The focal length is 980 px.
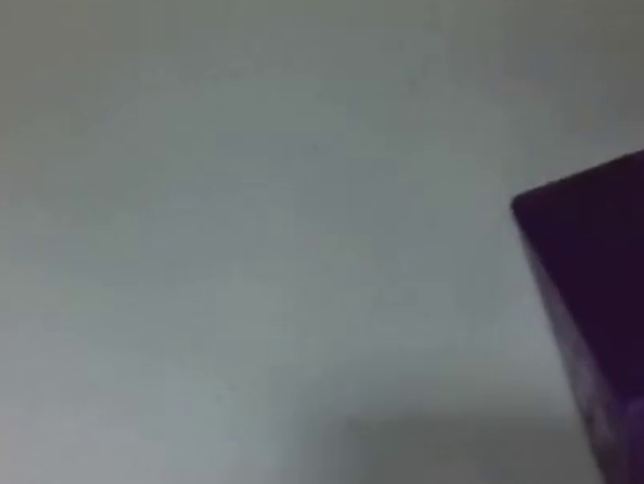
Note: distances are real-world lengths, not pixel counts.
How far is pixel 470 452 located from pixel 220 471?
0.132 ft

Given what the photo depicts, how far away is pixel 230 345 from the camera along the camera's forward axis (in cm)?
15.9

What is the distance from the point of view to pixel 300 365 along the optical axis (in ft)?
0.52

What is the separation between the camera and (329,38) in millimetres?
162

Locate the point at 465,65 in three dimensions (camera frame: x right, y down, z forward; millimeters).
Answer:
(23, -28, 162)

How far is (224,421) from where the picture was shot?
0.16 metres

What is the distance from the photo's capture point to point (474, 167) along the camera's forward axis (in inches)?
6.34

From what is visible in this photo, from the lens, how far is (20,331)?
15.9 cm

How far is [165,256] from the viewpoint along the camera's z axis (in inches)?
6.29

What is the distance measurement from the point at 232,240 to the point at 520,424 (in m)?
0.06

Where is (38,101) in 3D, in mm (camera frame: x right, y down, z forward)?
(-46, -23, 161)

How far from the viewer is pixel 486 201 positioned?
0.16 m

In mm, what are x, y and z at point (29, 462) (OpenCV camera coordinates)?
(-48, 36, 158)

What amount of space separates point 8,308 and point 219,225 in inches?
1.47

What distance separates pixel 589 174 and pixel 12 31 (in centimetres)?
9.5

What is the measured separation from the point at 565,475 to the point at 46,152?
0.323 feet

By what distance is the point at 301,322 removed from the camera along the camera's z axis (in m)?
0.16

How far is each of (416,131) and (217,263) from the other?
0.126 ft
